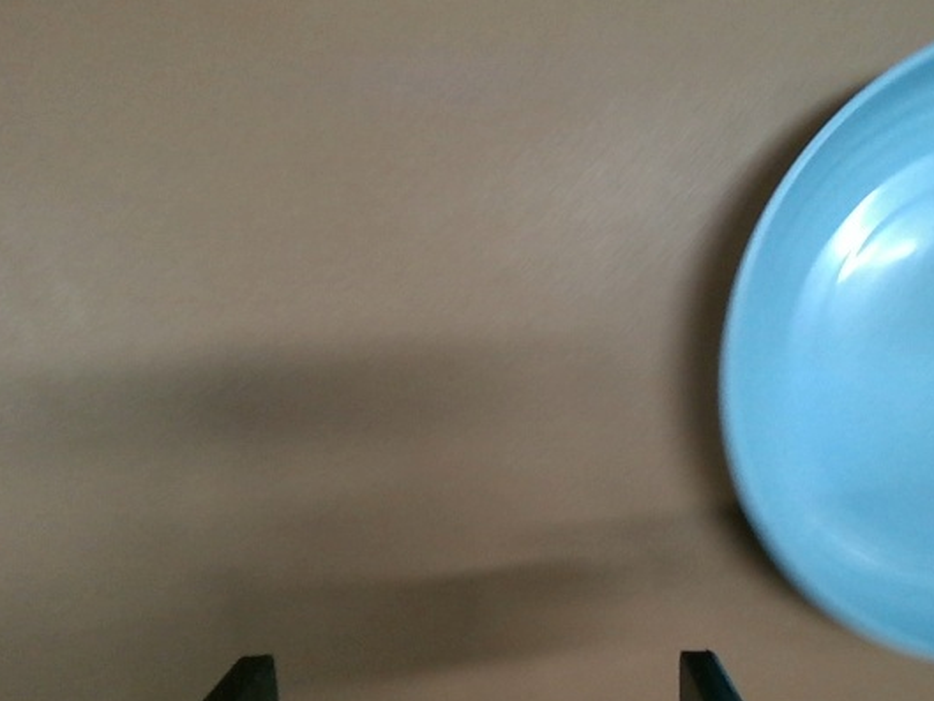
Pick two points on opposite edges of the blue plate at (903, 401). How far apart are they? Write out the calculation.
Physical size ≈ 17.7 cm
Opposite edges: (903, 64), (903, 648)
Apparent size = 648 − 64 = 584 px
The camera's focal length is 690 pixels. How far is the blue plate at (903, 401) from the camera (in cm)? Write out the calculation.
Distance from the camera = focal length × physical size / apparent size = 690 × 17.7 / 584 = 20.9 cm
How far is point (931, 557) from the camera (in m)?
0.232
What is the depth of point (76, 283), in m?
0.215
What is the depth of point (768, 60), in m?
0.212
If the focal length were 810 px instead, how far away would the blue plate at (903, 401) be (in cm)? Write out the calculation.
Distance from the camera = focal length × physical size / apparent size = 810 × 17.7 / 584 = 24.5 cm
